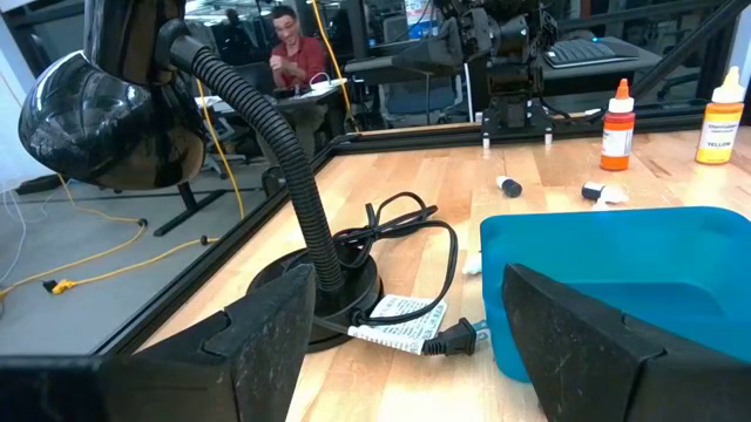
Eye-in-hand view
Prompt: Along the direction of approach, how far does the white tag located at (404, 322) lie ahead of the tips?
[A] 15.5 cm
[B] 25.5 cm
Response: A

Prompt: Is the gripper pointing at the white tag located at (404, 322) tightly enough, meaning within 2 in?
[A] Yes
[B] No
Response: B

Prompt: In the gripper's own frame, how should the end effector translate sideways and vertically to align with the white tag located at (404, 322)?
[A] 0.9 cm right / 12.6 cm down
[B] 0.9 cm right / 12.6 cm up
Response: A

